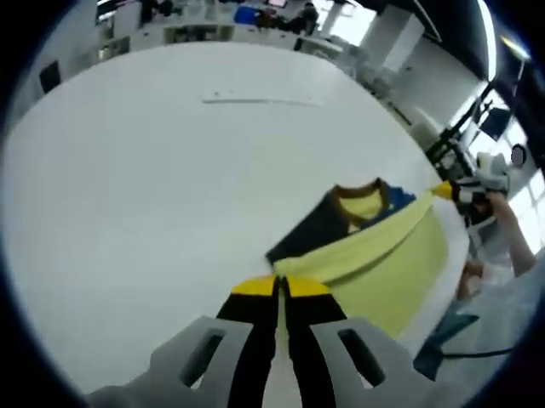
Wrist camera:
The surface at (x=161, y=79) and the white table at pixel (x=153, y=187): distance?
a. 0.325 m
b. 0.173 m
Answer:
a.
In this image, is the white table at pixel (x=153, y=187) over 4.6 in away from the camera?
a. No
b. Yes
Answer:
b.
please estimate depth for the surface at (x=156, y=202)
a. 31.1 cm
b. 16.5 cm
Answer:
b.
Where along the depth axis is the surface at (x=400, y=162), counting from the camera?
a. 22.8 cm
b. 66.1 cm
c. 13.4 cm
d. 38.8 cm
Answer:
d.
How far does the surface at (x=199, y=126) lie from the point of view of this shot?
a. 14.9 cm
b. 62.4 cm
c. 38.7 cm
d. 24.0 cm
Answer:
d.
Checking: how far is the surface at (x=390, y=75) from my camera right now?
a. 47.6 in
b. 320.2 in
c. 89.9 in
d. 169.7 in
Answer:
c.
